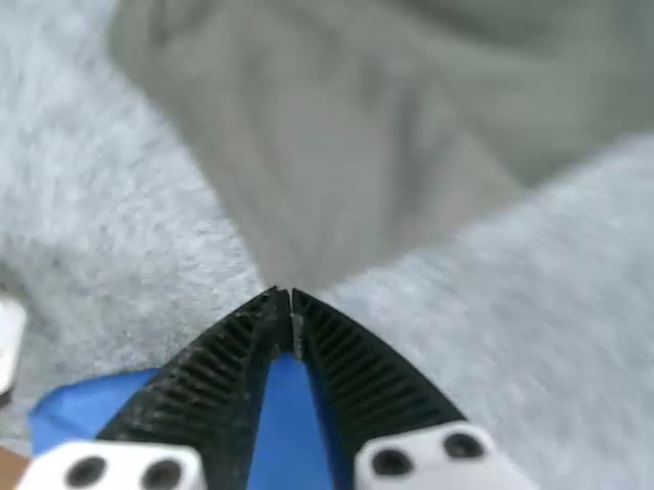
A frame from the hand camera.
What's the 3D distance the surface at <505, 441> to the surface at <117, 337>?
19.5cm or so.
Quick one: depth of the surface at <233, 186>?
Around 18.0cm.
How much more depth does the surface at <179, 240> have than the surface at <370, 356>?
By about 8.8cm.
distance from the surface at <529, 42> to the surface at <179, 240>?
Estimated: 14.7cm.
How far does the surface at <567, 95> lie from the point of view of this shot?
It's about 15.7cm away.
What's the depth to the surface at <505, 441>?
The camera is 23.2cm from the surface at <505, 441>.
Does the surface at <529, 42> lie farther from the camera than the surface at <117, 337>?
No.
